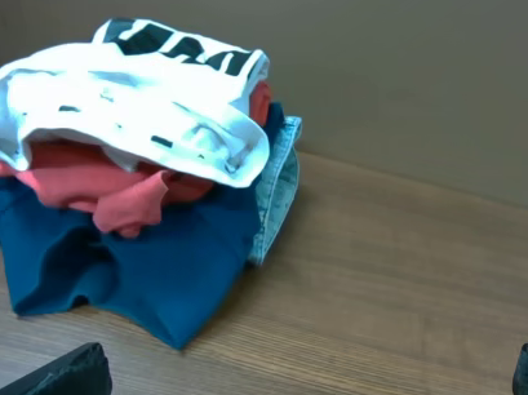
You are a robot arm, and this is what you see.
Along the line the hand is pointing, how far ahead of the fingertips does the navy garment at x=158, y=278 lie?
0.182 meters
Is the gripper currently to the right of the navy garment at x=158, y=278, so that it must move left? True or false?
true
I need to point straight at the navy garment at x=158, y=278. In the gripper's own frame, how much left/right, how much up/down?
0.114 meters left; 0.102 meters down
